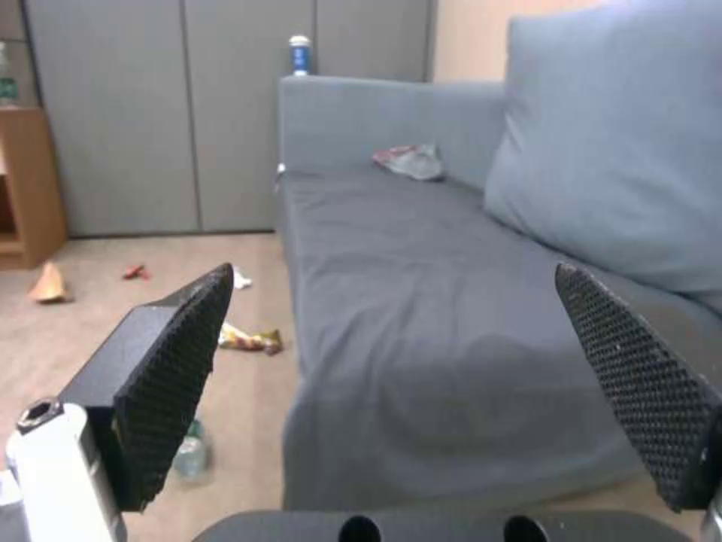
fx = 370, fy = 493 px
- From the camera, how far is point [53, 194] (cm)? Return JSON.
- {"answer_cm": 152}
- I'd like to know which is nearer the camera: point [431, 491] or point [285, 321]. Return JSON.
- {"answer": "point [431, 491]"}
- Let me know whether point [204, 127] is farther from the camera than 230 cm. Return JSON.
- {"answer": false}
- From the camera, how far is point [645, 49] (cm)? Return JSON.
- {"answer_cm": 65}
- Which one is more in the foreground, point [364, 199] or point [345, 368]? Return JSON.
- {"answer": "point [345, 368]"}
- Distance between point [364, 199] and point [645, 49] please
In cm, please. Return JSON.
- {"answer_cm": 69}
